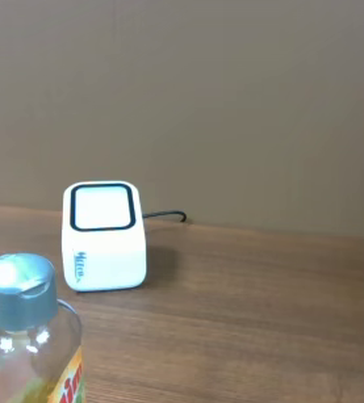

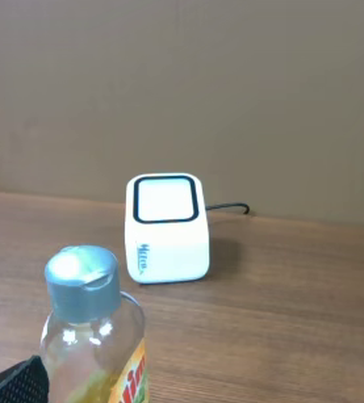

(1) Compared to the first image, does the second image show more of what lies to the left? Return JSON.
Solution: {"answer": "yes"}
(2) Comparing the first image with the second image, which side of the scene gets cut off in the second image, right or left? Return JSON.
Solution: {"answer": "right"}
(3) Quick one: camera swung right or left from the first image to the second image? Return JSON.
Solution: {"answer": "left"}
